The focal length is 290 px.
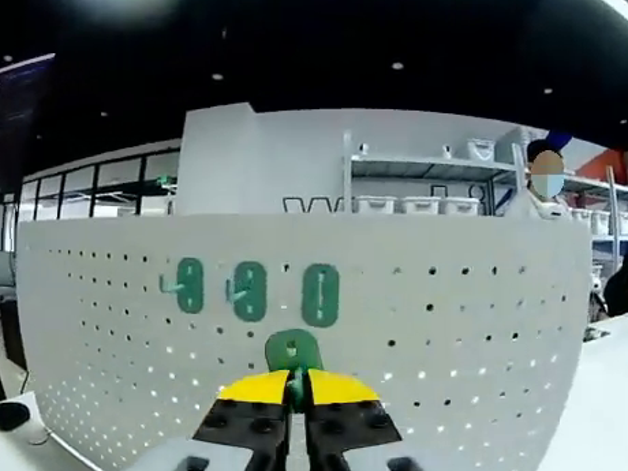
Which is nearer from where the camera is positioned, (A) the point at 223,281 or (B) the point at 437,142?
(A) the point at 223,281

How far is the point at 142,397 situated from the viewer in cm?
21.5

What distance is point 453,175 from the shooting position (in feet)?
7.984

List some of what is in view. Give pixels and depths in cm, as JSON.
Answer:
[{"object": "green hook assembly", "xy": [291, 351], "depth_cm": 12.6}]

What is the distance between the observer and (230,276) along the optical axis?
20.8 cm

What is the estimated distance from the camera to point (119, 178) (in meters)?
3.640

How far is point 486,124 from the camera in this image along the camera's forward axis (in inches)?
102.66

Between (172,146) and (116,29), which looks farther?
(172,146)

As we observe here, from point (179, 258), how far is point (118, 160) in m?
4.649

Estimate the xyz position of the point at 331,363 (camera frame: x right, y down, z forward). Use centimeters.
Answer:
(1.3, 9.3, 19.5)

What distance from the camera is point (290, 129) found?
2.801m

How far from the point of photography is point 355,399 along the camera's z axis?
0.267 feet

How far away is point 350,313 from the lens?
0.640 ft

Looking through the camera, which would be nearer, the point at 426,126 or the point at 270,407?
the point at 270,407

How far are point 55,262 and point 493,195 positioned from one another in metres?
3.230

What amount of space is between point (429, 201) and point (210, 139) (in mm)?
2192

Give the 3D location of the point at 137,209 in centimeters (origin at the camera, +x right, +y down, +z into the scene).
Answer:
(-250.8, -37.5, 355.7)

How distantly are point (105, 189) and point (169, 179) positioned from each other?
4.681 ft
